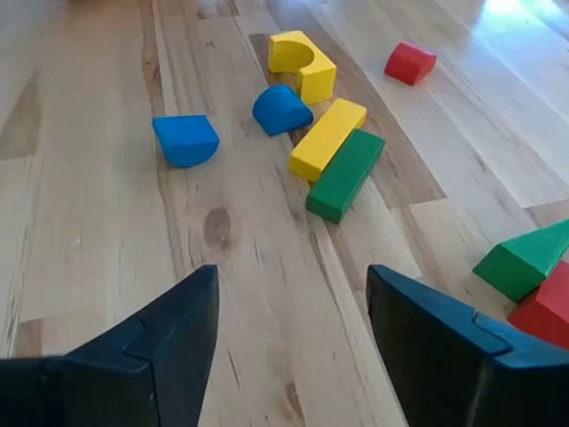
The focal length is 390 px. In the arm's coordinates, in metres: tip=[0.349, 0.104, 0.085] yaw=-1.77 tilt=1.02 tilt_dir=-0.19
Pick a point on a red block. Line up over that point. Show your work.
Red block: pixel (561, 307)
Going straight down, the gripper lands at: (285, 375)
Error right in the image: about 0.133 m
Error up in the image: about 0.025 m
Image right, in the arm's axes = (cos(yaw), sin(yaw)) = (cos(-1.77), sin(-1.77)) = (-0.198, -0.980)
Image up, in the arm's axes = (-sin(yaw), cos(yaw)) = (0.980, -0.198)
Move = error right * image right + error up * image up = 0.133 * (-0.198, -0.980) + 0.025 * (0.980, -0.198) = (-0.002, -0.135) m
New position = tip + move = (0.349, 0.104) + (-0.002, -0.135) = (0.347, -0.031) m
Distance to move = sqrt((-0.002)^2 + (-0.135)^2) = 0.135 m
Lined up to begin with (within 0.02 m)? 0.135 >= 0.02, so no
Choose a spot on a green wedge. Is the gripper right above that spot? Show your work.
Green wedge: pixel (532, 252)
Going straight down, the gripper lands at: (285, 375)
Error right in the image: about 0.128 m
Error up in the image: about 0.052 m
Image right, in the arm's axes = (cos(yaw), sin(yaw)) = (cos(-1.77), sin(-1.77)) = (-0.198, -0.980)
Image up, in the arm's axes = (-sin(yaw), cos(yaw)) = (0.980, -0.198)
Move = error right * image right + error up * image up = 0.128 * (-0.198, -0.980) + 0.052 * (0.980, -0.198) = (0.026, -0.136) m
New position = tip + move = (0.349, 0.104) + (0.026, -0.136) = (0.375, -0.032) m
Distance to move = sqrt(0.026^2 + (-0.136)^2) = 0.138 m
Lined up (within 0.02 m)? 0.138 >= 0.02, so no
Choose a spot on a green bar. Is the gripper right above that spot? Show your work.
Green bar: pixel (347, 173)
Going straight down, the gripper lands at: (285, 375)
Error right in the image: about 0.045 m
Error up in the image: about 0.121 m
Image right, in the arm's axes = (cos(yaw), sin(yaw)) = (cos(-1.77), sin(-1.77)) = (-0.198, -0.980)
Image up, in the arm's axes = (-sin(yaw), cos(yaw)) = (0.980, -0.198)
Move = error right * image right + error up * image up = 0.045 * (-0.198, -0.980) + 0.121 * (0.980, -0.198) = (0.110, -0.068) m
New position = tip + move = (0.349, 0.104) + (0.110, -0.068) = (0.459, 0.036) m
Distance to move = sqrt(0.110^2 + (-0.068)^2) = 0.129 m
Lined up (within 0.02 m)? 0.129 >= 0.02, so no
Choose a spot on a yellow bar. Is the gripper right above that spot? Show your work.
Yellow bar: pixel (327, 138)
Going straight down, the gripper lands at: (285, 375)
Error right in the image: about 0.034 m
Error up in the image: about 0.153 m
Image right, in the arm's axes = (cos(yaw), sin(yaw)) = (cos(-1.77), sin(-1.77)) = (-0.198, -0.980)
Image up, in the arm's axes = (-sin(yaw), cos(yaw)) = (0.980, -0.198)
Move = error right * image right + error up * image up = 0.034 * (-0.198, -0.980) + 0.153 * (0.980, -0.198) = (0.143, -0.064) m
New position = tip + move = (0.349, 0.104) + (0.143, -0.064) = (0.492, 0.040) m
Distance to move = sqrt(0.143^2 + (-0.064)^2) = 0.157 m
Lined up (within 0.02 m)? 0.157 >= 0.02, so no
